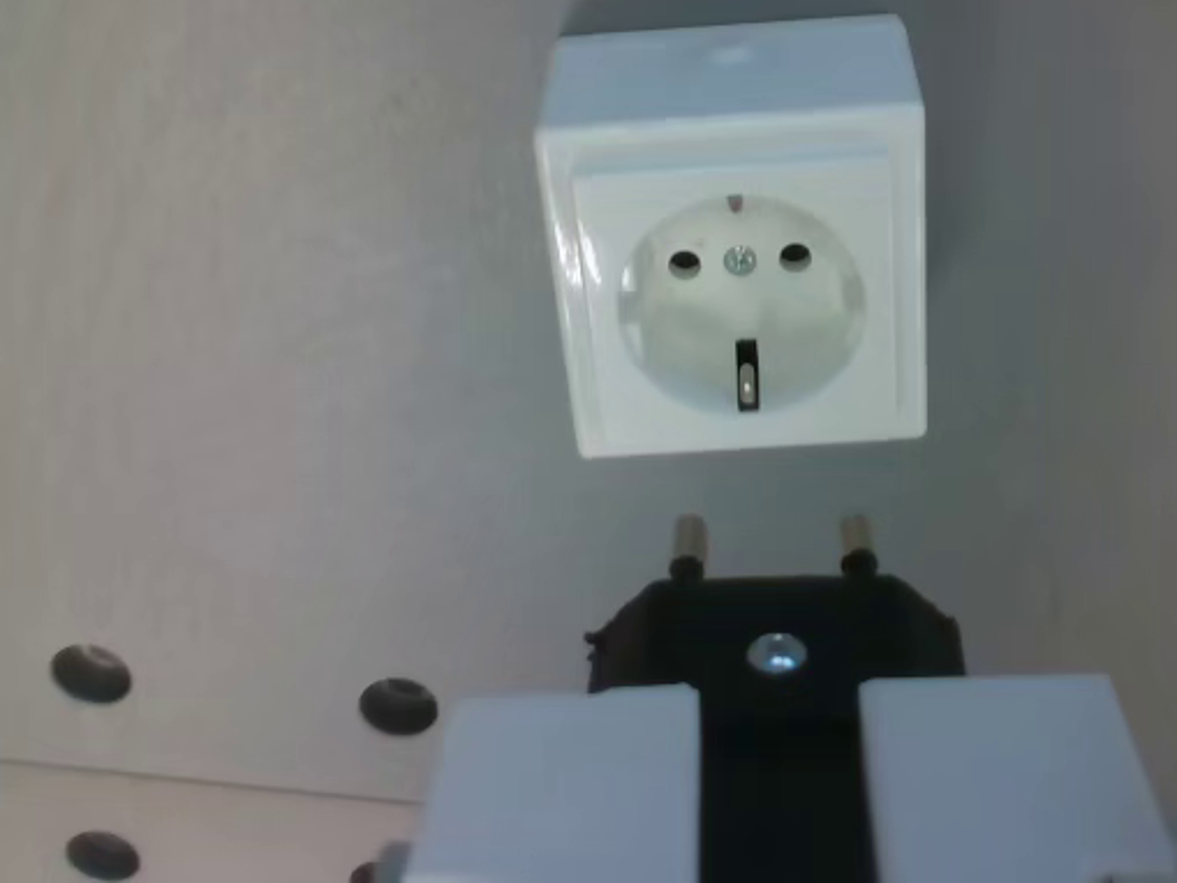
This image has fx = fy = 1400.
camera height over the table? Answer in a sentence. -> It's 0.251 meters up.
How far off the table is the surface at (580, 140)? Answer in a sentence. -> Its height is 0.045 meters.
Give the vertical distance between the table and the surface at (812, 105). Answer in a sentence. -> It's 0.040 meters up.
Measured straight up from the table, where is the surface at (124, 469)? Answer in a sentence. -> Its height is 0.000 meters.
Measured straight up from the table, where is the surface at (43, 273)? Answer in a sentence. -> Its height is 0.000 meters.
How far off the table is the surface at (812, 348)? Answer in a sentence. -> Its height is 0.041 meters.
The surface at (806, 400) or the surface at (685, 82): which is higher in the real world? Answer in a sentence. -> The surface at (806, 400) is higher.
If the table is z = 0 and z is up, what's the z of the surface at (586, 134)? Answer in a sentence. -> It's 0.045 meters up.
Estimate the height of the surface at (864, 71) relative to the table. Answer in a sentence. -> Its height is 0.027 meters.
